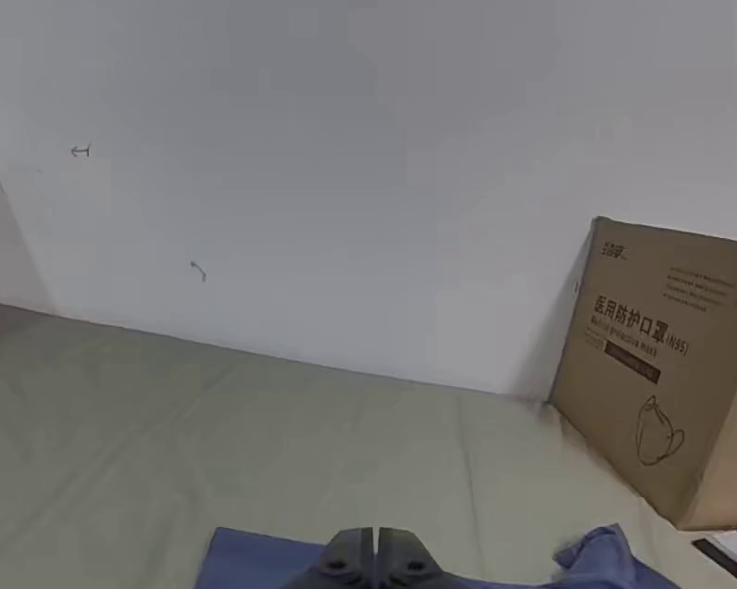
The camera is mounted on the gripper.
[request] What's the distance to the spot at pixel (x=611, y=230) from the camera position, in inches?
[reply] Approximately 46.2 in.
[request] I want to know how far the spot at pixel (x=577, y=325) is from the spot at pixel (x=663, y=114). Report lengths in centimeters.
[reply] Approximately 61.2 cm.
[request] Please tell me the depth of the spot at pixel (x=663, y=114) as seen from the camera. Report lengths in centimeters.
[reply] Approximately 119.6 cm.
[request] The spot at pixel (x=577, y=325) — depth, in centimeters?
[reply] Approximately 125.8 cm.
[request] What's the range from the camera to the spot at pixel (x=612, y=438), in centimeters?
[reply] Approximately 99.9 cm.
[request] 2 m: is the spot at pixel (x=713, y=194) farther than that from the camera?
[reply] No.
